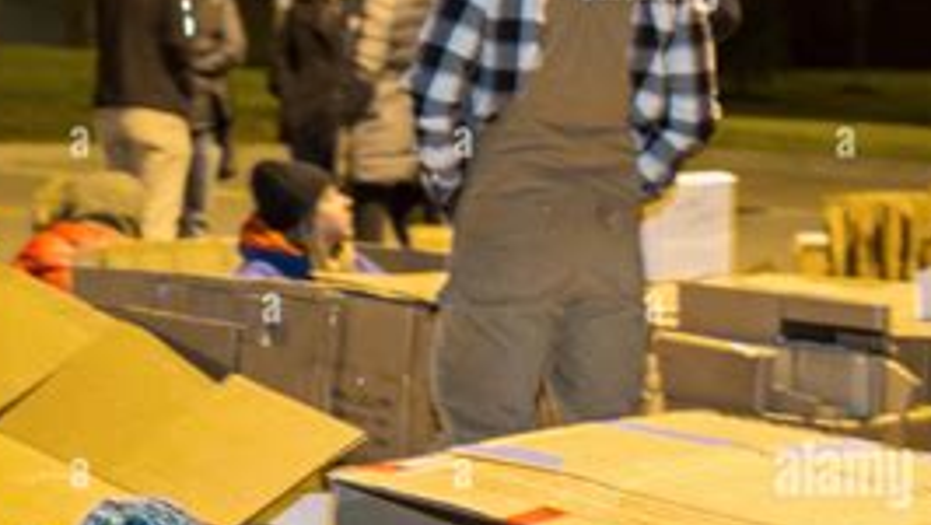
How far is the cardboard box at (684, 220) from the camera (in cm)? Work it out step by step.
Edges: (689, 171), (689, 282)
Real size: about 30.2 cm
Size in pixels = 282 - 171 = 111 px
Focal length: about 3350 px
Distance from the camera = focal length * real size / size in pixels = 3350 * 30.2 / 111 = 911.4 cm
